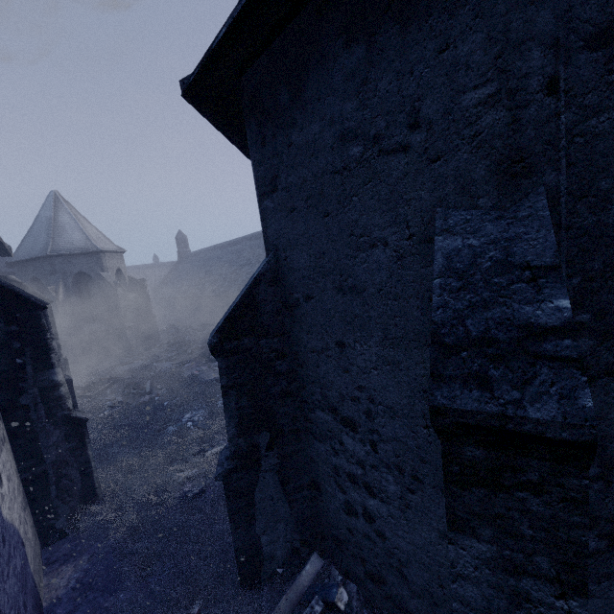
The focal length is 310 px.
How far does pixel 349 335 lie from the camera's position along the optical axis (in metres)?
3.44

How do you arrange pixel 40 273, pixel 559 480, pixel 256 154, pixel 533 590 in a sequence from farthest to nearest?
pixel 40 273
pixel 256 154
pixel 533 590
pixel 559 480

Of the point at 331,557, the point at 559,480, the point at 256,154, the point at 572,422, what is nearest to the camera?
the point at 572,422

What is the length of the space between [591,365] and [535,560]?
1.45m

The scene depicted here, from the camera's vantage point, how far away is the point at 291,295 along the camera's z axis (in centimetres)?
409

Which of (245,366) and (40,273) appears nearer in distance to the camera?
(245,366)

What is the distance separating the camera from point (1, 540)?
12.5 ft

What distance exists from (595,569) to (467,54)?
4.11 meters

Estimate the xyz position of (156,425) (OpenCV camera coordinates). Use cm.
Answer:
(-508, 401, 1038)

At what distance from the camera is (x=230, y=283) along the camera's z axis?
30312 millimetres

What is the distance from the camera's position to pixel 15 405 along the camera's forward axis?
5.89 meters

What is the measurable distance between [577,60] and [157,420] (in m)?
12.2

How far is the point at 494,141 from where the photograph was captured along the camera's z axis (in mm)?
2074

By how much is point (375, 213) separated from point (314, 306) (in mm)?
1379

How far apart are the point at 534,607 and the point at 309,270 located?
10.3ft

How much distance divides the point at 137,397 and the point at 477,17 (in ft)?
50.5

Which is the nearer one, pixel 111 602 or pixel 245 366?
pixel 245 366

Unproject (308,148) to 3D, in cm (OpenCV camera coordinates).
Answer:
(2, -173, 334)

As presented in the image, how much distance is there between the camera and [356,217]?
305cm

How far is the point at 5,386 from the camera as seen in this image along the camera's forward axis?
228 inches

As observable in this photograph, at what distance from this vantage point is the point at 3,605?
130 inches

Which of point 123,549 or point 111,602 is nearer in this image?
point 111,602

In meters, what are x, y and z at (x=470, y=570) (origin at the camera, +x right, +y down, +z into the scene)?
(0.94, 1.52, 1.77)
